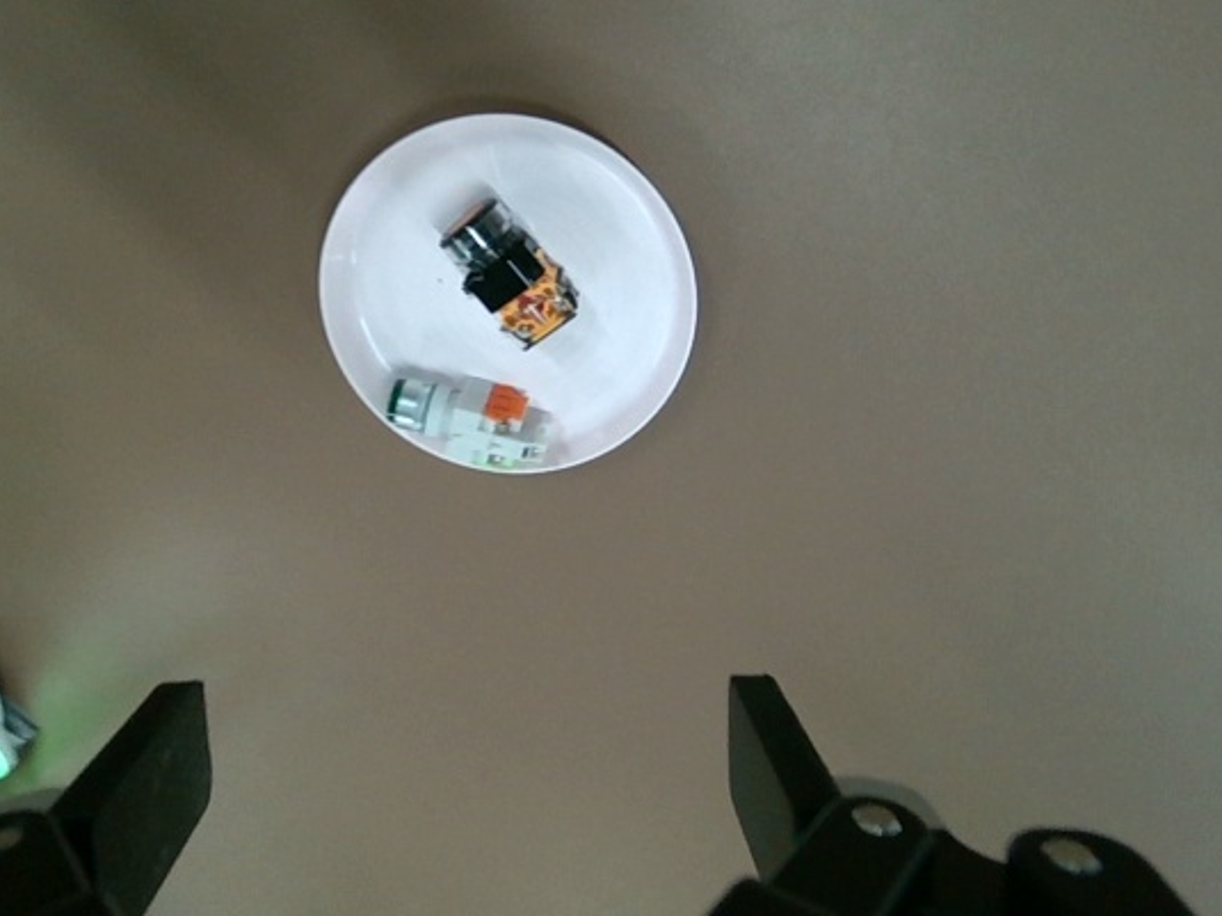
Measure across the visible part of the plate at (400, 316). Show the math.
Real size ≈ 18.4 cm
Opposite edges: (320, 293), (695, 293)
Apparent size = 695 - 320 = 375 px
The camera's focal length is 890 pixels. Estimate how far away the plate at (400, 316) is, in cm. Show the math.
Depth = focal length · real size / apparent size = 890 · 18.4 / 375 = 43.7 cm
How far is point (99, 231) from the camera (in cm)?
45.9
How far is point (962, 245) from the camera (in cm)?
40.5
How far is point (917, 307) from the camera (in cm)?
42.0
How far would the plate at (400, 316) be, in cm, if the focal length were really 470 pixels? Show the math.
Depth = focal length · real size / apparent size = 470 · 18.4 / 375 = 23.1 cm
